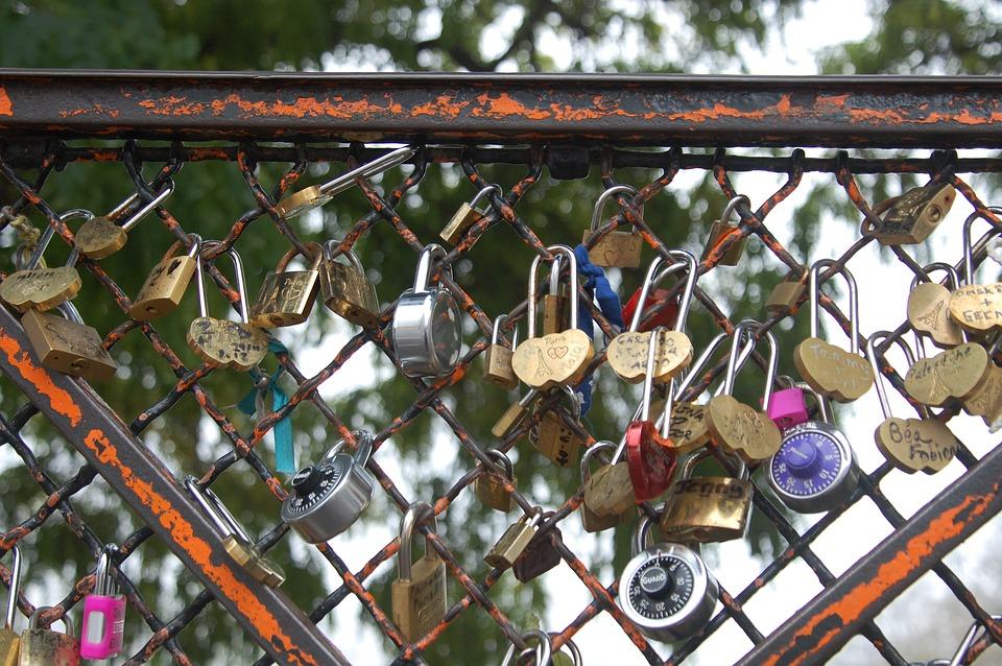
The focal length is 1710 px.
A gripper closing on the blue ribbon located at 585,315 needs an opening of about 0.024 metres.
The longest visible dimension of the purple combination lock located at 811,458 is 0.065 metres.
The object referred to as the round silver padlock located at 427,323 is roughly 0.069 metres long.
The true length of the brass padlock located at 418,579, not its pixel size, is 0.074 metres.
Measured end to end, the padlock located at 650,438 is approximately 0.086 metres.
The physical length of the heart-shaped lock located at 553,347 comes to roughly 0.075 metres.
In this image, the depth of the blue ribbon located at 585,315 is roughly 0.945 metres.
